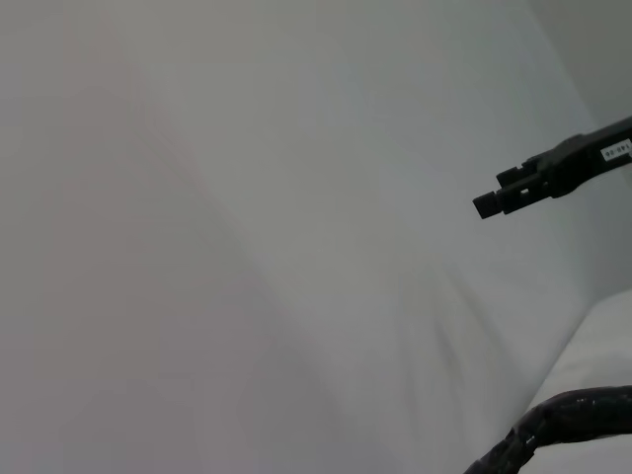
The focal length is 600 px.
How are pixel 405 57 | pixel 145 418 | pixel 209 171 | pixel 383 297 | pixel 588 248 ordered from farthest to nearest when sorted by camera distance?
pixel 588 248
pixel 405 57
pixel 383 297
pixel 209 171
pixel 145 418

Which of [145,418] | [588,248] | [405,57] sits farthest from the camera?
[588,248]

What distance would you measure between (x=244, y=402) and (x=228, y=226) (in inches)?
4.82

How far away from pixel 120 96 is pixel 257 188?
11.7 cm

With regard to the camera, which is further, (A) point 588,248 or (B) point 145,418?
(A) point 588,248

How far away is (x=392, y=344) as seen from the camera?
51.0 centimetres

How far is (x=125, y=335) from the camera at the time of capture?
360 millimetres

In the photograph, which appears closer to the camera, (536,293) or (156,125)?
(156,125)

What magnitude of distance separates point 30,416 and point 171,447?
8.2 cm

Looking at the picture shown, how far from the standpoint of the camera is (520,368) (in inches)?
24.96

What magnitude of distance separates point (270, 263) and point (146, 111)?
0.452 ft

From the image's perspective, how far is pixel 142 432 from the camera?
0.351m

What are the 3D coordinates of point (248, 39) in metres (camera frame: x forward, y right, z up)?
(0.498, -0.050, 0.165)

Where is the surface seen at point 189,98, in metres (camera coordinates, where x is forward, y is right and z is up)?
(0.440, -0.088, 0.103)

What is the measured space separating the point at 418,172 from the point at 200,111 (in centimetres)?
25.4

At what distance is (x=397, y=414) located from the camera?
0.489 meters

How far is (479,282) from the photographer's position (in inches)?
24.70

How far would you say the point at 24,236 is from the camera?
338mm

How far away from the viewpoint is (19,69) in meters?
0.358

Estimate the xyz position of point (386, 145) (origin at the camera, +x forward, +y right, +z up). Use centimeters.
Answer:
(58.7, 7.5, 9.2)

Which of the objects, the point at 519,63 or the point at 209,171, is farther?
the point at 519,63

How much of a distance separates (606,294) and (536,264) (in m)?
0.174

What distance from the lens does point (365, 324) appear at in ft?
1.625
